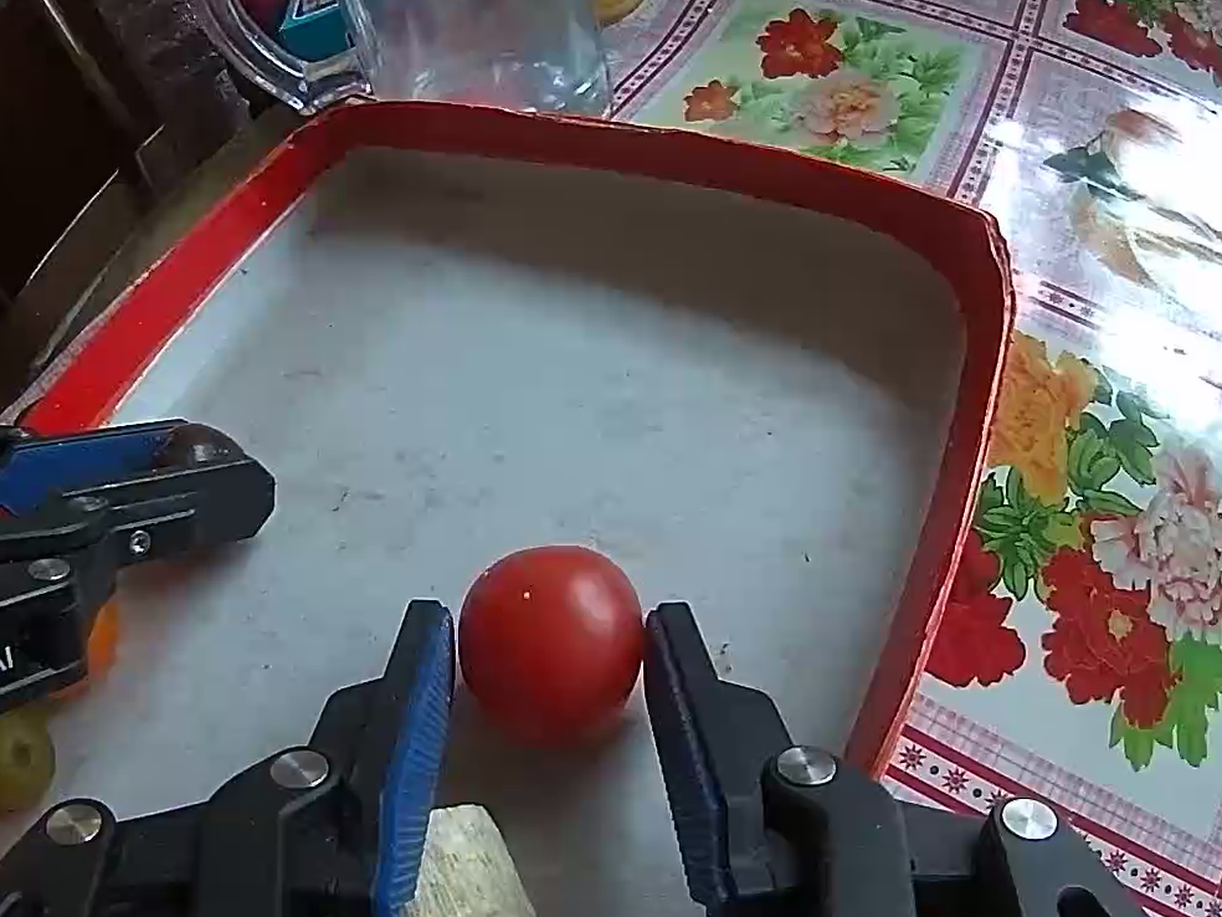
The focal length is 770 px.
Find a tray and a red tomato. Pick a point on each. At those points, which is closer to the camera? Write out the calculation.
Tray: at (722, 364), depth ~ 17.0 cm
Red tomato: at (550, 628), depth ~ 11.2 cm
Depths: 11.2 < 17.0
Closer to the camera: red tomato
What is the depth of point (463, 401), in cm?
18.0
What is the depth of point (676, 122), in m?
0.237
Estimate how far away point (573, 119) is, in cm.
19.1
